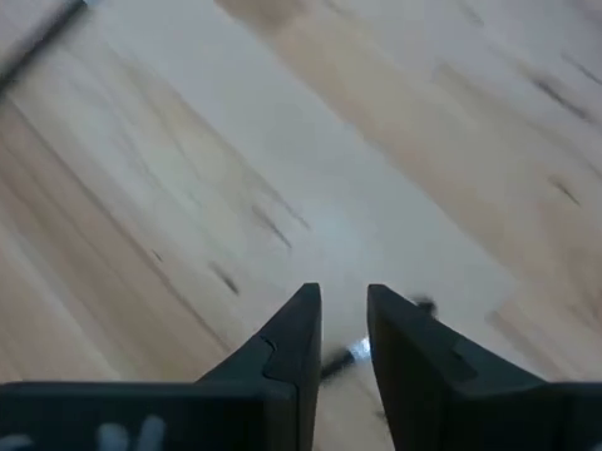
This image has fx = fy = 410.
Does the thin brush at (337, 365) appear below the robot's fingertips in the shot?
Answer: Yes
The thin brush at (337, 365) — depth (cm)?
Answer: 14.9 cm
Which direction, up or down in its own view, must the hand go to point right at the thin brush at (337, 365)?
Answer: Down
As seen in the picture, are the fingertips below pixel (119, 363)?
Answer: No
